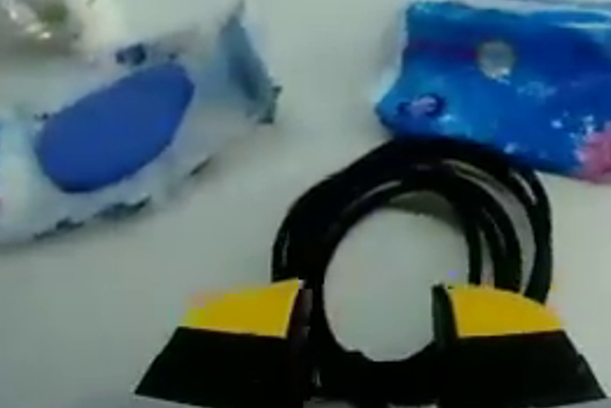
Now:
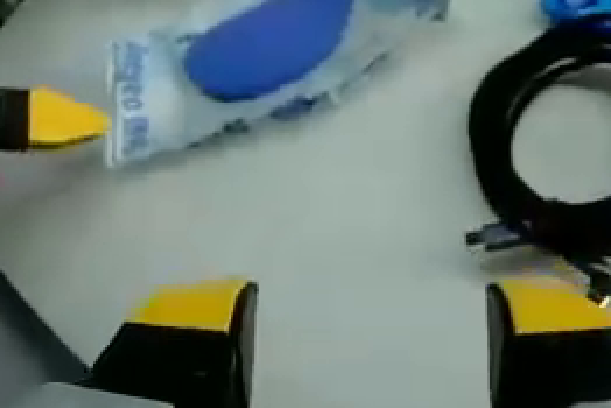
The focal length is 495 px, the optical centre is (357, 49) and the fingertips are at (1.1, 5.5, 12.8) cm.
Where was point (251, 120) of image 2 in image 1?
[81, 219]
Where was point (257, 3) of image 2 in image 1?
[108, 84]
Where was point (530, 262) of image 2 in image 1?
out of view
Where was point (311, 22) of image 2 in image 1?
[149, 112]
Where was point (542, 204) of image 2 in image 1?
[341, 354]
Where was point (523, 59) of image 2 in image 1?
[343, 182]
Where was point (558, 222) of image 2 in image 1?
[349, 378]
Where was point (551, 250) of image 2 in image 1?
[348, 400]
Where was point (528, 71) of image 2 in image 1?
[348, 194]
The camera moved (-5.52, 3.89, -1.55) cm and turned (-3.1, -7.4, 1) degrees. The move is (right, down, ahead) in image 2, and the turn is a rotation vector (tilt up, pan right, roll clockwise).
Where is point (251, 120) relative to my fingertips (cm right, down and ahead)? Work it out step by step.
Match in image 1: (81, 219)
Lens distortion: too large to triangulate
Estimated depth ≈ 25.4 cm
Right of the camera ≈ -5.6 cm
Down from the camera ≈ 3.8 cm
From the fingertips = (right, down, depth) − fingertips = (-5.6, 3.8, 25.4) − (1.1, 5.5, 12.8) = (-6.7, -1.7, 12.6) cm
Between the fingers? no
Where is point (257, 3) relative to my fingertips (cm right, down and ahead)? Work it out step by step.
Match in image 1: (108, 84)
Lens distortion: too large to triangulate
Estimated depth ≈ 32.5 cm
Right of the camera = (x − centre x) × depth ÷ focal length = (257 − 357) × 32.5 ÷ 495 = -6.6 cm
Down from the camera = (y − centre y) × depth ÷ focal length = (3 − 49) × 32.5 ÷ 495 = -3.0 cm
From the fingertips = (right, down, depth) − fingertips = (-6.6, -3.0, 32.5) − (1.1, 5.5, 12.8) = (-7.7, -8.5, 19.7) cm
Between the fingers? no
